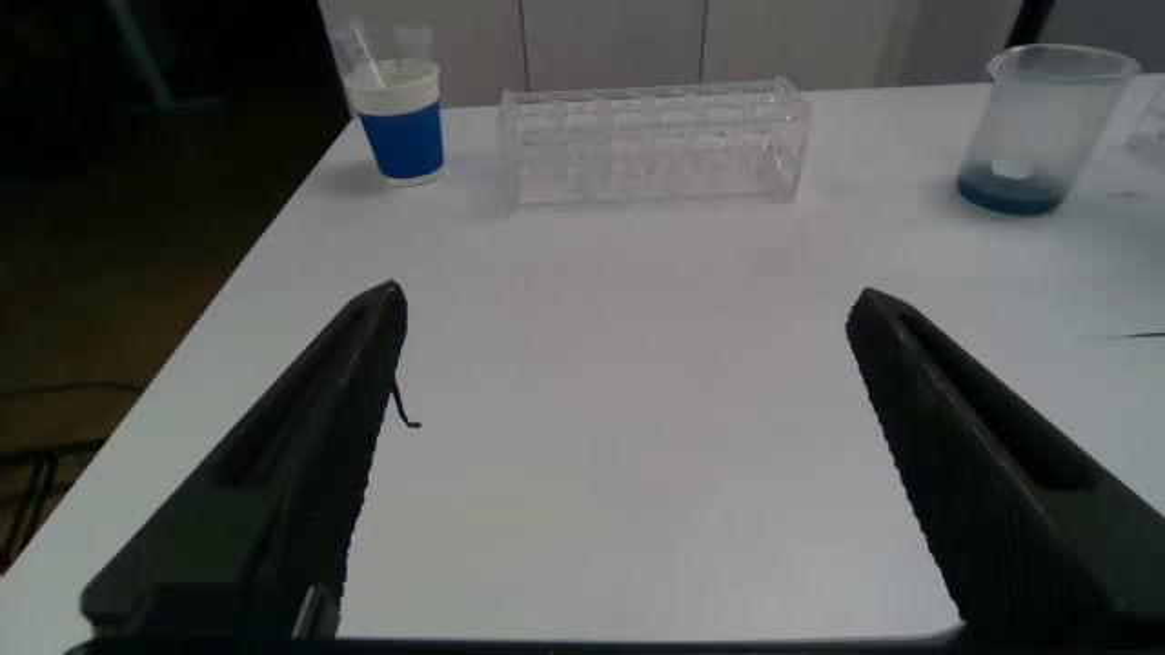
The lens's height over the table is two hundred forty-nine millimetres.
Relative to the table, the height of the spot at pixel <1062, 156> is forty-eight millimetres.
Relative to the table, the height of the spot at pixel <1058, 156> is forty-eight millimetres.
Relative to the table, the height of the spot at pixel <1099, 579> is one hundred eighty-six millimetres.
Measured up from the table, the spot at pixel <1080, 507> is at one hundred eighty-four millimetres.
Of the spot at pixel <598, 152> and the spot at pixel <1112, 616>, the spot at pixel <598, 152> is lower.
